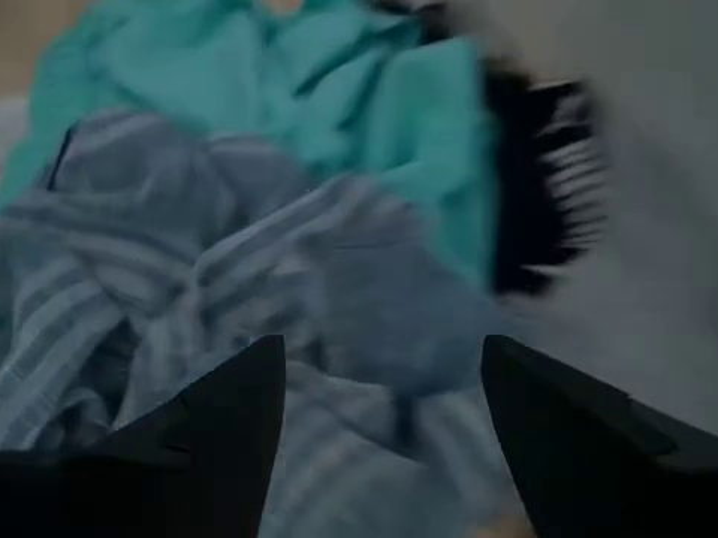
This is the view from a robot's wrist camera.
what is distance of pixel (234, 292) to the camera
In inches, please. Depth: 8.9 in.
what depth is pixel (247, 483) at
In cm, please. Around 7.7 cm.
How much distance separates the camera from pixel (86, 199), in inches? That's 9.1 in.
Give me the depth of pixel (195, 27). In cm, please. I'd say 31.9 cm.
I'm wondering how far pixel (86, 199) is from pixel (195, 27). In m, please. Close to 0.157 m.
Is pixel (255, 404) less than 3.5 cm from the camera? No
